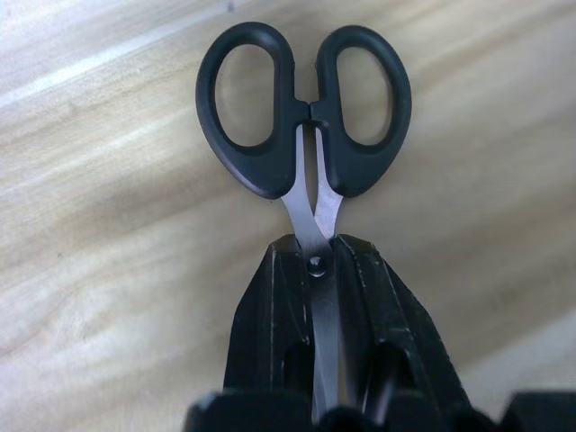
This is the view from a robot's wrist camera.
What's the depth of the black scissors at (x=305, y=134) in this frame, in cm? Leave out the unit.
10.5

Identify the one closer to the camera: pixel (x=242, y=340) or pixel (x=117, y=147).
pixel (x=242, y=340)

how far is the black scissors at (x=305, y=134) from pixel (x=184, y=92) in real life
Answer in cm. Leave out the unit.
4.4

